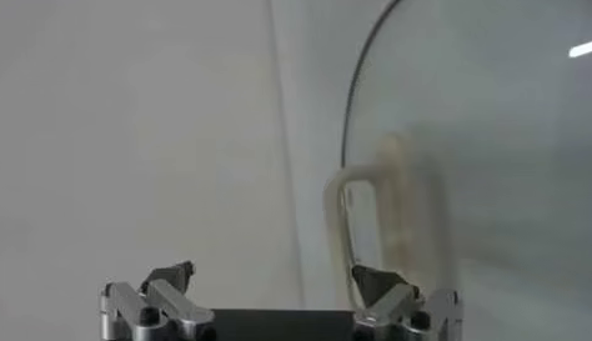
How far is the spot at <537, 184> from the spot at <395, 48>, in cm? Reply in plain English.
The real-world distance between the spot at <537, 184> and the spot at <395, 48> is approximately 13.4 cm.
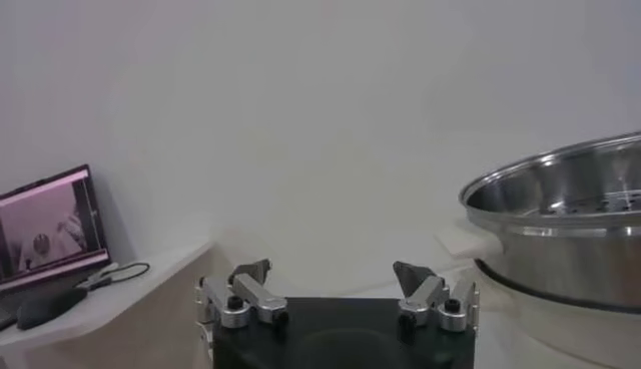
How far is the spot at <285, 132> from the spot at <254, 243>, in cm? Reply in plain English.
The real-world distance between the spot at <285, 132> and the spot at <254, 243> is approximately 25.8 cm.
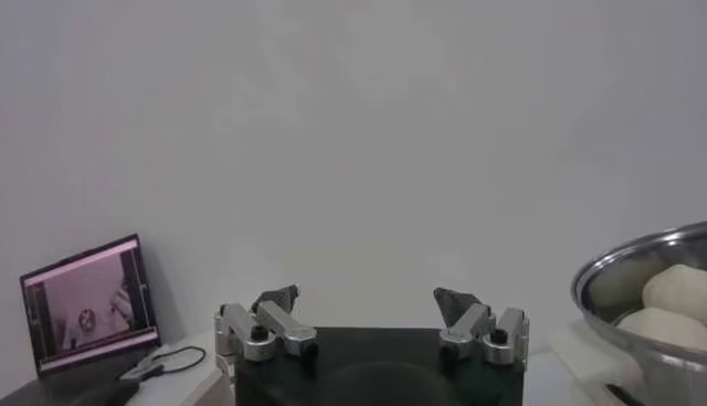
How far is the spot at <128, 214> from the spot at <140, 367>, in cm? Reply in plain English.
The real-world distance between the spot at <128, 214> and the spot at <140, 367> is approximately 34.3 cm.
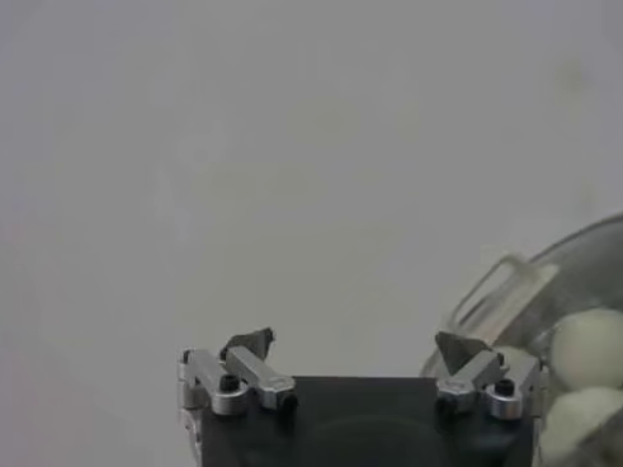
How far is the spot at <418, 301> from the spot at <579, 161>, in cm? Reply in plain English.
The real-world distance between the spot at <418, 301> and the spot at <579, 161> is approximately 35.5 cm.
